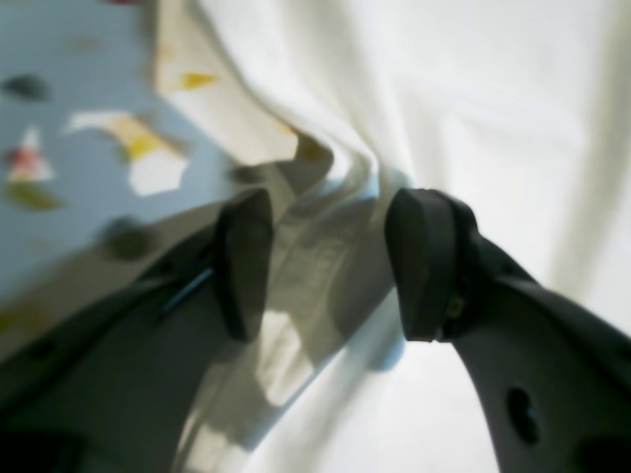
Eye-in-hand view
1. Compute the depth of the point at <442, 283> in camera coordinates. Answer in metres.
0.083 metres
2. Where along the depth axis is the point at <484, 106>, counting from the camera in metres?
0.128 metres
3. Is the point at <120, 19> more in the foreground than the point at <459, 402>? Answer yes or no.
yes
4. Depth of the point at <95, 275> from the viewer in metres?
0.108 metres
5. depth of the point at <268, 370>
Answer in metres.
0.113 metres
6. Camera distance of the point at <83, 100> in metres?
0.102 metres
7. what's the real distance the point at <95, 275> to the point at <484, 106>
Answer in metres.
0.141 metres
